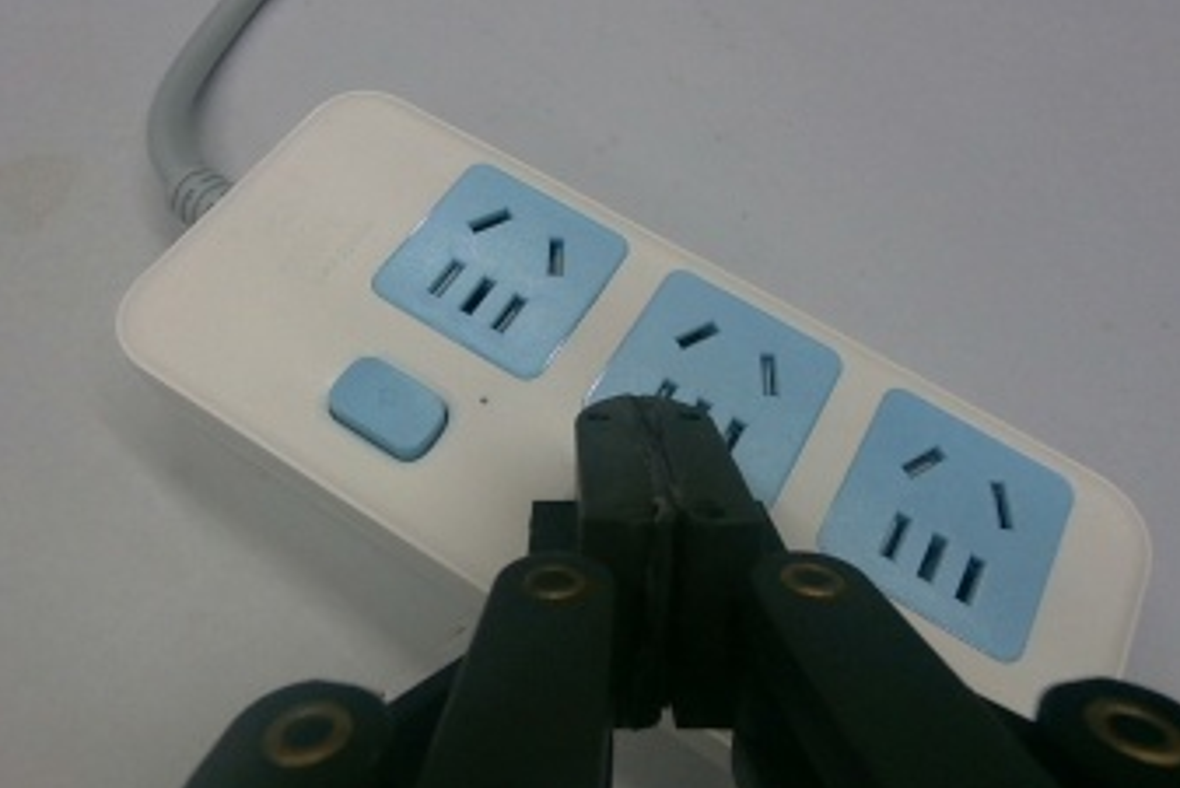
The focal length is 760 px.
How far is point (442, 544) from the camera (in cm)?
11.4
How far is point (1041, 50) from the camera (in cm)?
21.0
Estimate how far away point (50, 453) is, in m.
0.145
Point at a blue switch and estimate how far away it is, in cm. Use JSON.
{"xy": [390, 411], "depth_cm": 12.0}
